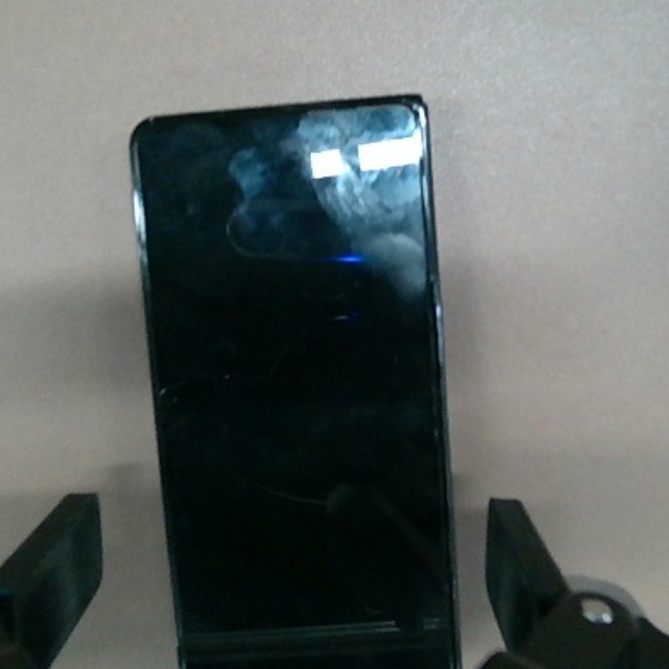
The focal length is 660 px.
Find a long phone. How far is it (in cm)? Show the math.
Location: (291, 387)
Endpoints: (155, 404), (441, 384)
Apparent size = √((441 - 155)² + (404 - 384)²) = 287 px
Physical size ≈ 6.7 cm
Depth = focal length · physical size / apparent size = 660 · 6.7 / 287 = 15.4 cm
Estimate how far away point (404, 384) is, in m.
0.152
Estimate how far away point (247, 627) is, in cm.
15.6
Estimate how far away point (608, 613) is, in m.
0.102
